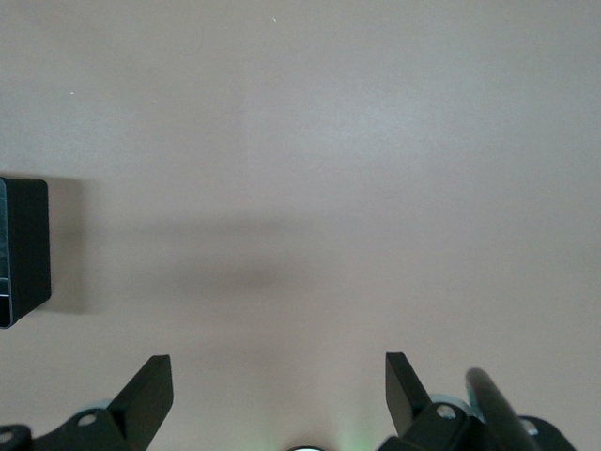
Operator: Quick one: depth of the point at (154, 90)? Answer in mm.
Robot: 606
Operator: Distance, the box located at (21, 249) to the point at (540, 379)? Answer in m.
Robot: 0.938
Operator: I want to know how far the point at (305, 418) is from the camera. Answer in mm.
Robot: 707
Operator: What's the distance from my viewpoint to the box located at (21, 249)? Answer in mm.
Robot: 573
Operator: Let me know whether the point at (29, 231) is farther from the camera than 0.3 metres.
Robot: yes
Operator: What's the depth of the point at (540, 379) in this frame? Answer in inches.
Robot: 26.8
